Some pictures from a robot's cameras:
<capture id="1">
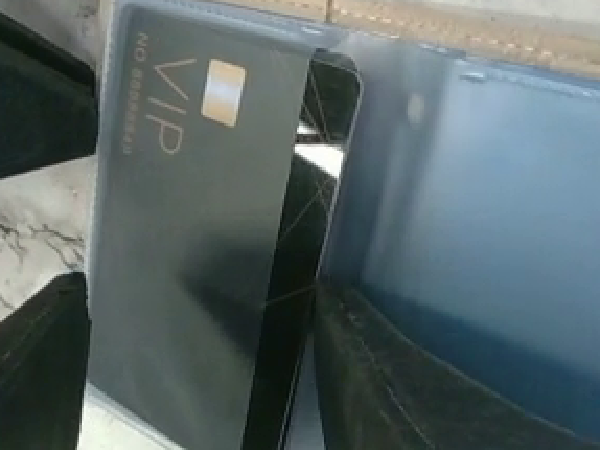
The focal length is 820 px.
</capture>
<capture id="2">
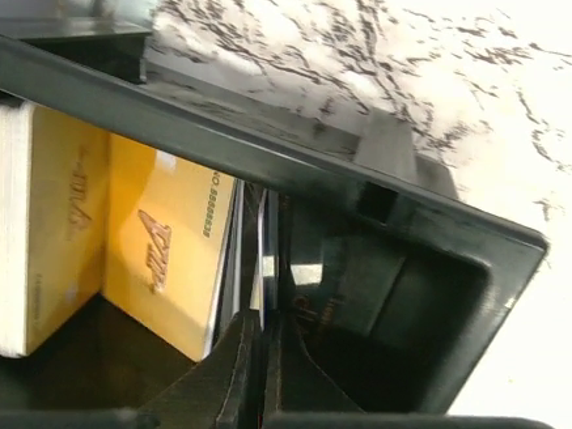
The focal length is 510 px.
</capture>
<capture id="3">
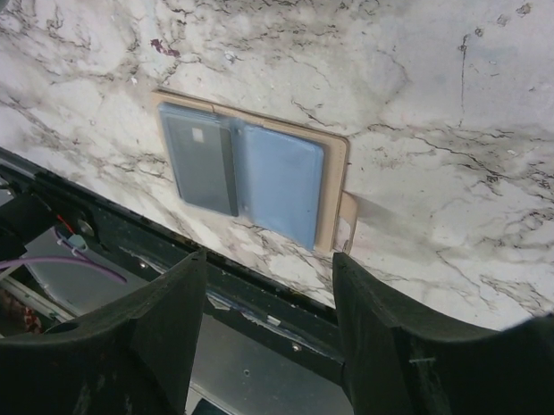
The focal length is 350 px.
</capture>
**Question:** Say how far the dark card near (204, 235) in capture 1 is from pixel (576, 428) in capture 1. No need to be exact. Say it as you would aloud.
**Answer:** Seven centimetres

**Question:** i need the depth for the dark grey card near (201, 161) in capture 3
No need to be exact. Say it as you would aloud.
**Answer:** Twenty-seven centimetres

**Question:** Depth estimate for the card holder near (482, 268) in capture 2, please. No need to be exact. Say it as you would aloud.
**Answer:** Ten centimetres

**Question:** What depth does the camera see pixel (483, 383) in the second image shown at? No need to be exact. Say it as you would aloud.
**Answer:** Twenty centimetres

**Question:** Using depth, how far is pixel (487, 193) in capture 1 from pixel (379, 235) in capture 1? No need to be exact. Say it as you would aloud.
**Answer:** Two centimetres

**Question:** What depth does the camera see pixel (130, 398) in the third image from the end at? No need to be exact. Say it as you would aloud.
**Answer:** Eighteen centimetres

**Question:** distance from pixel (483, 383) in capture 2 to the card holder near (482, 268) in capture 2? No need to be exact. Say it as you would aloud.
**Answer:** Twelve centimetres

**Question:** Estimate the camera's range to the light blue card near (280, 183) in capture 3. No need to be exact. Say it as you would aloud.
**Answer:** Twenty-five centimetres

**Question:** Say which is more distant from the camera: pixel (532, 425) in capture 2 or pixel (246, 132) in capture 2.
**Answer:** Pixel (246, 132) in capture 2

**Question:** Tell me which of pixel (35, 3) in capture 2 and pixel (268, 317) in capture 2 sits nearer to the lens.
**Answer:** Pixel (268, 317) in capture 2

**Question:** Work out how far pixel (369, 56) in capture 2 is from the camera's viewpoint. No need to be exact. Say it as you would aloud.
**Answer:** Seventeen centimetres

